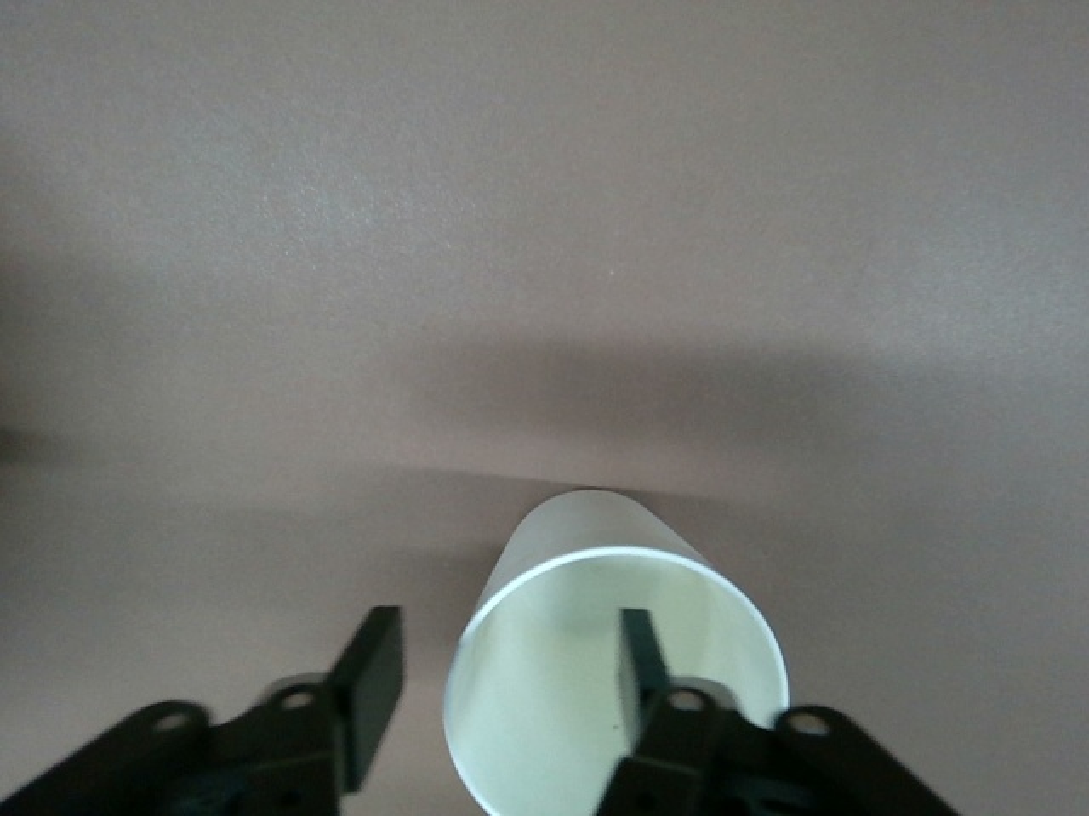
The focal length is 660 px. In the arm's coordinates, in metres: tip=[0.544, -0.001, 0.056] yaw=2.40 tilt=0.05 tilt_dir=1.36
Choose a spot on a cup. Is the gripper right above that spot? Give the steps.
Cup: at (531, 706)
Spot straight below the gripper: (515, 572)
Offset right in the picture ≈ 0.005 m
Offset up in the picture ≈ -0.025 m
Picture right, in the arm's axes = (cos(yaw), sin(yaw)) = (cos(2.40), sin(2.40)) = (-0.737, 0.675)
Picture up, in the arm's axes = (-sin(yaw), cos(yaw)) = (-0.675, -0.737)
Move = offset right · picture right + offset up · picture up = 0.005 · (-0.737, 0.675) + (-0.025) · (-0.675, -0.737) = (0.013, 0.022) m
Target = tip + move = (0.544, -0.001) + (0.013, 0.022) = (0.557, 0.021) m
Distance to move = √(0.013² + 0.022²) = 0.026 m
Lined up (within 0.02 m)? 0.026 ≥ 0.02, so no
